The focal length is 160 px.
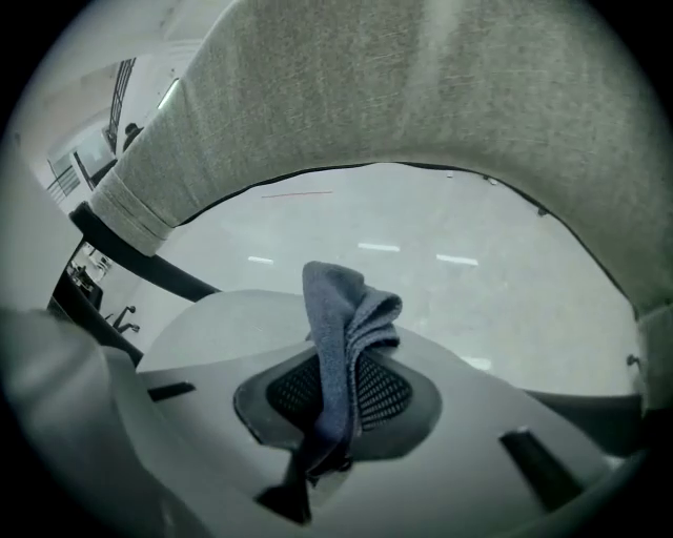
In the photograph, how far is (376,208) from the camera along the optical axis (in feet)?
3.513

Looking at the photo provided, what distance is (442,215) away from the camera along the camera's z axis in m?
0.922

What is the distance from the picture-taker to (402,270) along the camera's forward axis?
2.333 ft

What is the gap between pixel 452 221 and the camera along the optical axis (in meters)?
0.878

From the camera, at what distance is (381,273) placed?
0.713 meters

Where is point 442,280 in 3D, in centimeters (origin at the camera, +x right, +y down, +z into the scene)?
(46.4, 6.8, 64.4)

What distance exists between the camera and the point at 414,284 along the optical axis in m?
0.656

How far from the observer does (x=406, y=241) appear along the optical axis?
824 millimetres

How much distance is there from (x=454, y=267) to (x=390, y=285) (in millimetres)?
343

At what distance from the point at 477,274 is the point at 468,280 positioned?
2.79 inches

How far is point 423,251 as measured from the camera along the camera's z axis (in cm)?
76.2

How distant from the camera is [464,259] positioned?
2.258ft

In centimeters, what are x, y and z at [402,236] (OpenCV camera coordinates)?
(35.0, -15.8, 84.8)

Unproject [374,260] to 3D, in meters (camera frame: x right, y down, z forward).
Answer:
(0.173, -0.025, 0.771)
